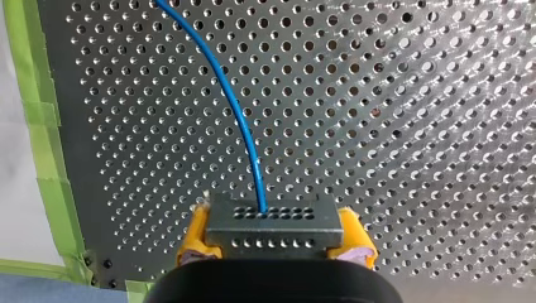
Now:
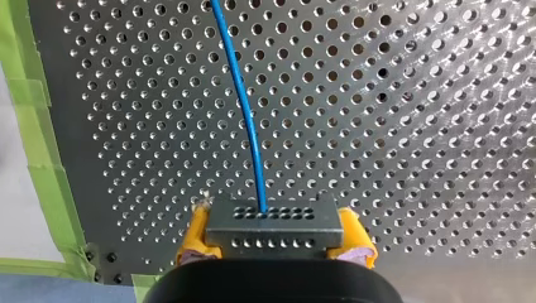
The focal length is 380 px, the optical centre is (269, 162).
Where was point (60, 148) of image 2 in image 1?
[66, 163]
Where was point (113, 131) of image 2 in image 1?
[114, 151]
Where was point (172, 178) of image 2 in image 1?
[165, 195]
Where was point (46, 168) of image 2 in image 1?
[53, 180]
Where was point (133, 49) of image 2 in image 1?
[136, 81]
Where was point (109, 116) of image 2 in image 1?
[112, 137]
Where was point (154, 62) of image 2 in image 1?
[154, 93]
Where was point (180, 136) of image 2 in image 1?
[174, 158]
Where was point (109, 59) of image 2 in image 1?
[114, 88]
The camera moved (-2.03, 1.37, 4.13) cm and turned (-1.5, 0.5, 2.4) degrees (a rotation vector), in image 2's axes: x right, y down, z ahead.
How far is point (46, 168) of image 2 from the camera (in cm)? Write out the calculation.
In image 1: (53, 180)
Lens distortion: small
With the camera's turn undone = (53, 180) rotated by (1.5, -0.5, -2.4) degrees = (50, 179)
Disparity in y = 179 - 168 = 11 px
Pixels from centre = 179 - 162 = 17 px
Depth = (focal length · move down - pixels from centre · move ahead) / disparity = (380 · 1.37 - 17 · 4.13) / 11 = (520.6 - 70.21) / 11 = 450.39 / 11 = 40.9 cm
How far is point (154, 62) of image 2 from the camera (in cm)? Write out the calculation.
In image 1: (154, 93)
Lens distortion: small
With the camera's turn undone = (154, 93) rotated by (1.5, -0.5, -2.4) degrees = (147, 87)
Disparity in y = 87 - 62 = 25 px
Pixels from centre = 87 - 162 = -75 px
Depth = (focal length · move down - pixels from centre · move ahead) / disparity = (380 · 1.37 - (-75) · 4.13) / 25 = (520.6 - (-309.75)) / 25 = 830.35 / 25 = 33.2 cm
